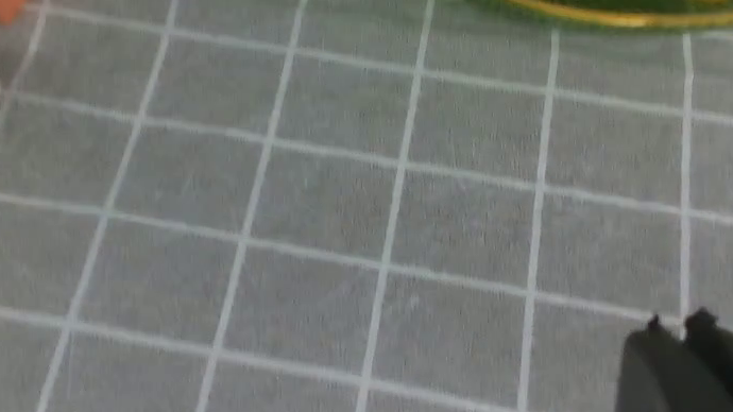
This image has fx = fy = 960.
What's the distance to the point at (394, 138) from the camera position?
0.352 meters
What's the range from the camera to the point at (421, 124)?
0.356 meters
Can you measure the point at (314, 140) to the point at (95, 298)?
0.096 meters
